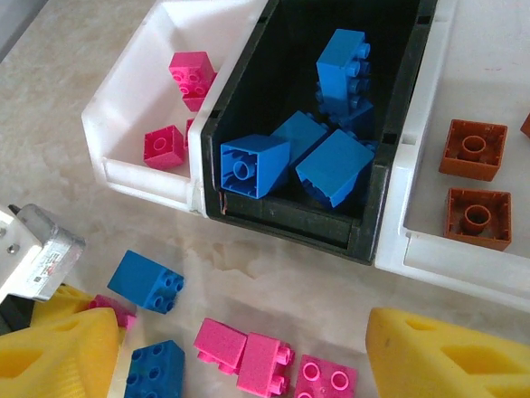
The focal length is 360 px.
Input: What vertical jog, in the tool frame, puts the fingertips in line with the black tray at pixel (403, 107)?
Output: Up 3.0cm
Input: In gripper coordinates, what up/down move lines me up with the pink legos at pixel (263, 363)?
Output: Down 10.6cm
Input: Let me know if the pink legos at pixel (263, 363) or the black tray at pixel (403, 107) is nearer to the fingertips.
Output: The pink legos
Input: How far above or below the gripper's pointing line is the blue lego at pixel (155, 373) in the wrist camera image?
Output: Down 13.2cm
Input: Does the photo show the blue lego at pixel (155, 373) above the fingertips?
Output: No
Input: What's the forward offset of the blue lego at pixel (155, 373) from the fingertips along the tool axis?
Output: 8.6cm
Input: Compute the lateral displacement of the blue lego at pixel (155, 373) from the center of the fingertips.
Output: Left 5.6cm
